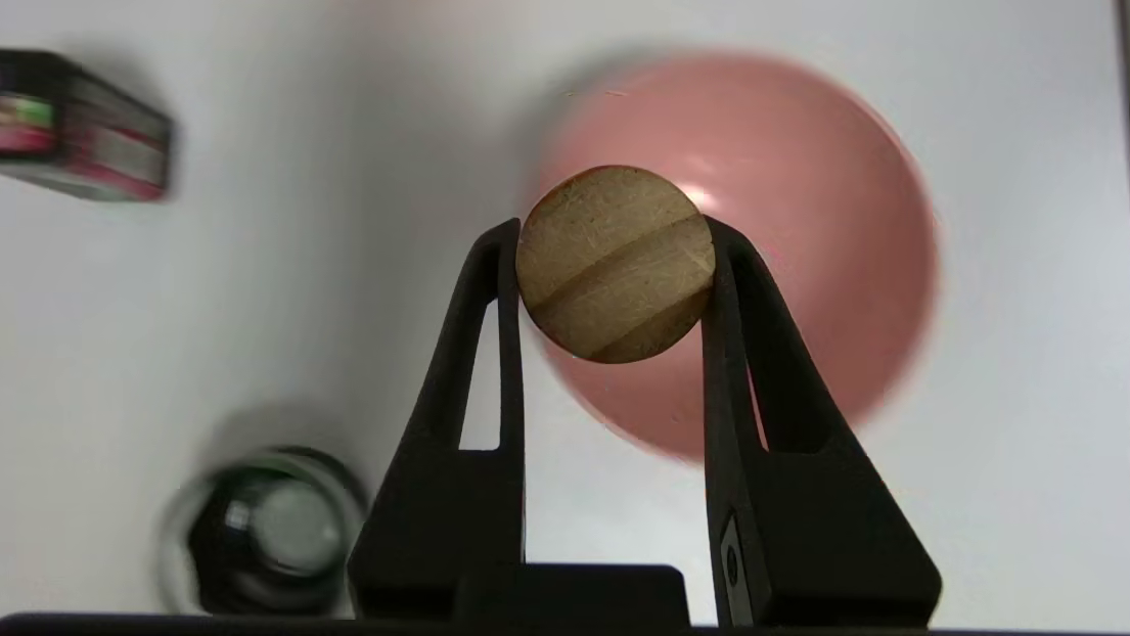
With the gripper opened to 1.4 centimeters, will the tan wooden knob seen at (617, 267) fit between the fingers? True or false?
False

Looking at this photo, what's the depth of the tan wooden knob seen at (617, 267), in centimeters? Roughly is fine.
11

